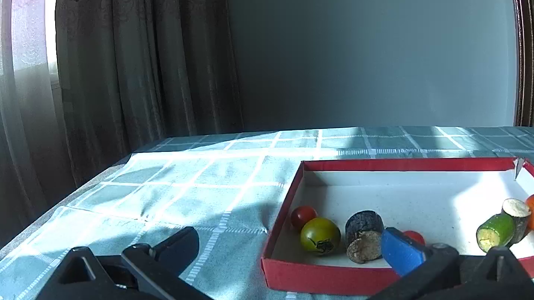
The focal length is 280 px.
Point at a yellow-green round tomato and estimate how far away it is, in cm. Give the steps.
Location: (319, 234)
Edge pixels: (302, 246), (336, 226)
Span in the image = sqrt((336 - 302)^2 + (246 - 226)^2) = 39 px
Physical span ≈ 3.3 cm
Distance from the camera = focal length * physical span / span in the image = 280 * 3.3 / 39 = 23.7 cm
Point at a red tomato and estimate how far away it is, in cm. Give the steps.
Location: (303, 214)
Edge pixels: (291, 224), (312, 207)
Span in the image = sqrt((312 - 291)^2 + (224 - 207)^2) = 27 px
Physical span ≈ 2.5 cm
Distance from the camera = focal length * physical span / span in the image = 280 * 2.5 / 27 = 25.9 cm
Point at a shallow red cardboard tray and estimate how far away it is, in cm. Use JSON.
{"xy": [313, 277], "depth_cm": 18.5}
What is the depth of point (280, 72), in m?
1.18
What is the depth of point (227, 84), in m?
1.25
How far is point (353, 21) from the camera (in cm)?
98.8
